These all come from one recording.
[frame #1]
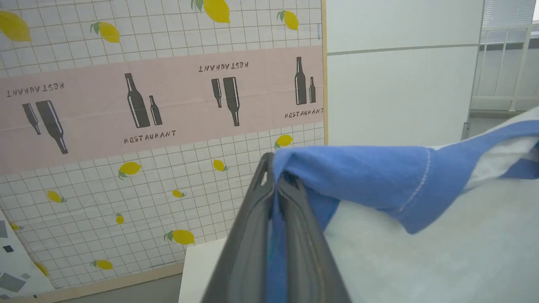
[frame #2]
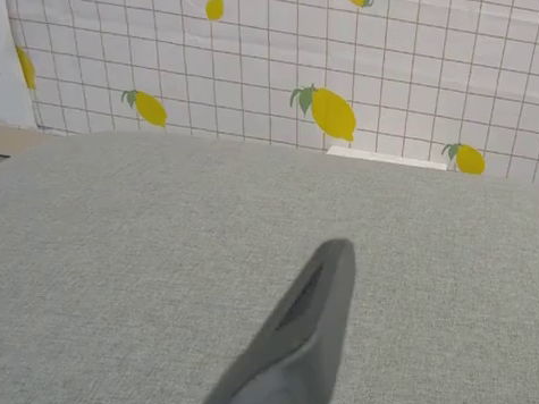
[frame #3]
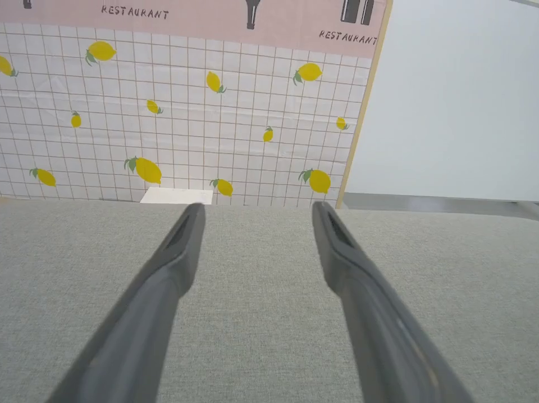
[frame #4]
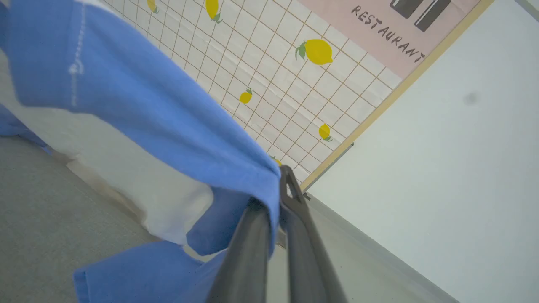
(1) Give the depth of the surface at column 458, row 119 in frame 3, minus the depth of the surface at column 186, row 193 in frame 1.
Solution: 31.3 centimeters
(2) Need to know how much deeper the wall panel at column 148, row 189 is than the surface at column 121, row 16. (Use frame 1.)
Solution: 18.2 centimeters
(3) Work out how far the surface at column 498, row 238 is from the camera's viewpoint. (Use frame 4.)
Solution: 74.4 centimeters
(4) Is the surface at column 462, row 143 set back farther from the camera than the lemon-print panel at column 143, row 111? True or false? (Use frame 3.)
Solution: True
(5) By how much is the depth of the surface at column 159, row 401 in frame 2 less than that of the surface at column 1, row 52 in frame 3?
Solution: 38.7 centimeters
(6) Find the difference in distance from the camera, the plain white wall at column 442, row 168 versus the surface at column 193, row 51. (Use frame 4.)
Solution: 13.1 centimeters
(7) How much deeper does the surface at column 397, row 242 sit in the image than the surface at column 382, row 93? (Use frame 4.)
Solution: 41.7 centimeters
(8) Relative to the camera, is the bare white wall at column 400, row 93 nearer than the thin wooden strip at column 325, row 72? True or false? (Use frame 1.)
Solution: False
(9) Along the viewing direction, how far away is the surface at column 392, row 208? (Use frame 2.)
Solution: 41.9 centimeters
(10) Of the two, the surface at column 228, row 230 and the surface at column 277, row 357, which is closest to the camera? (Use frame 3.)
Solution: The surface at column 277, row 357
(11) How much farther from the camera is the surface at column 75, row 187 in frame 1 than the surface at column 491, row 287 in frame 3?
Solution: 37.5 centimeters
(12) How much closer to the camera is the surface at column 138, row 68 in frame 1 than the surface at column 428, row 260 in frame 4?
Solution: 22.9 centimeters
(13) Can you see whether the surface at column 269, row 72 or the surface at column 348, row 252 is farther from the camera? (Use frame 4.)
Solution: The surface at column 348, row 252
